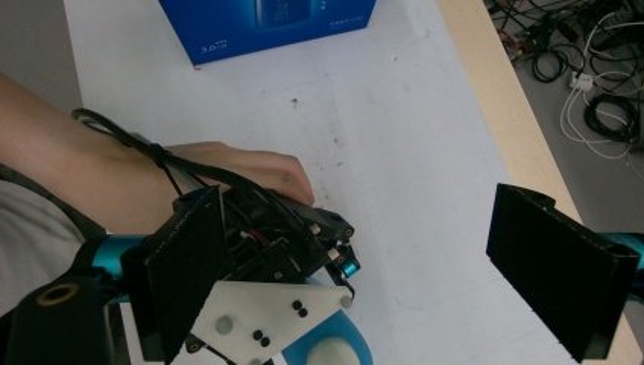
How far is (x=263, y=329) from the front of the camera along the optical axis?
15.3 cm

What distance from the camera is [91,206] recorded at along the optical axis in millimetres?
206

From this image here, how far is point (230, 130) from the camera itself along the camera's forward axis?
0.419 metres

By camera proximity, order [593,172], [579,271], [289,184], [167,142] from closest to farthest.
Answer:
[579,271]
[289,184]
[167,142]
[593,172]

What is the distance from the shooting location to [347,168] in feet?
1.383

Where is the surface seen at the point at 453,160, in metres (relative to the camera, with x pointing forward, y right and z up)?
(0.437, 0.174, 0.028)

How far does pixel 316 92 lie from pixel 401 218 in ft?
0.651

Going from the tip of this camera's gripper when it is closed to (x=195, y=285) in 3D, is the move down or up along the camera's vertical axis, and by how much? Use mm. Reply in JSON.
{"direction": "down", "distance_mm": 19}

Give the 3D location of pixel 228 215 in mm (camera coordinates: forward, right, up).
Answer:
(185, -52, -19)

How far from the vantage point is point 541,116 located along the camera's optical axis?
1.219 m

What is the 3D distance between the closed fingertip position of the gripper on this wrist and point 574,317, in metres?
0.066

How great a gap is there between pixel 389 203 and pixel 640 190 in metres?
1.315

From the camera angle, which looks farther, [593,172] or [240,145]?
[593,172]

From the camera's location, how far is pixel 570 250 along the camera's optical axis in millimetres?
70

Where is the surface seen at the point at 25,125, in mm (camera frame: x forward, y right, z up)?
(194, -176, 33)

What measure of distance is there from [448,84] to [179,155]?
383 mm

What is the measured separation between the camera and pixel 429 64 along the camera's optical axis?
0.463m

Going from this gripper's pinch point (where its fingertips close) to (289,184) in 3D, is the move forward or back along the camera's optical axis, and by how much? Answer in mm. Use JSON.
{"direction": "forward", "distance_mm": 113}

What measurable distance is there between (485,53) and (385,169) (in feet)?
0.835

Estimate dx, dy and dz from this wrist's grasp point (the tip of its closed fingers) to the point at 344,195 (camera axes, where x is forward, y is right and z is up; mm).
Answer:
(302, 19, -11)

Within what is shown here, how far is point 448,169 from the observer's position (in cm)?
43.4

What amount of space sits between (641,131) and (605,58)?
307 millimetres

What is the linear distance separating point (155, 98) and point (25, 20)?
112.3 centimetres

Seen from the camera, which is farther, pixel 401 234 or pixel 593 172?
pixel 593 172

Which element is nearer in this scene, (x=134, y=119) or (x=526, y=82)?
(x=134, y=119)

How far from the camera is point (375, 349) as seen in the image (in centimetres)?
38.1

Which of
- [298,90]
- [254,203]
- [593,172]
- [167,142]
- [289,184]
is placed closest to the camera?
[254,203]
